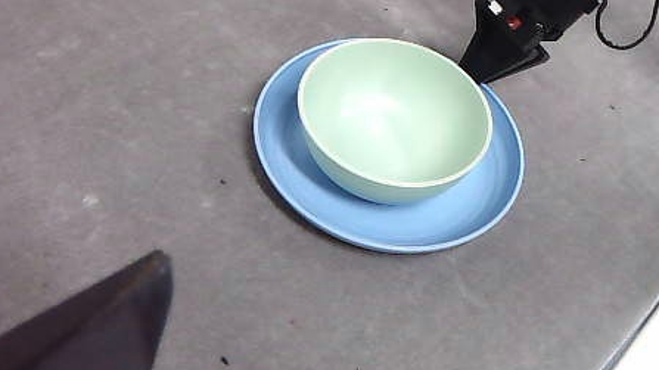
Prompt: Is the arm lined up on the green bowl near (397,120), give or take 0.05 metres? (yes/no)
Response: no

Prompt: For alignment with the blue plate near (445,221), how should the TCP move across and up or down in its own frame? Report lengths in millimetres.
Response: right by 15 millimetres / down by 168 millimetres

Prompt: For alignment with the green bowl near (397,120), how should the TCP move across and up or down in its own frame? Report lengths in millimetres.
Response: left by 21 millimetres / down by 121 millimetres

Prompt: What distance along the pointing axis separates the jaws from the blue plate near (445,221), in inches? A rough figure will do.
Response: 12 inches

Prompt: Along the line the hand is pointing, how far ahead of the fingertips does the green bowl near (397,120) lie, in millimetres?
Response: 376 millimetres

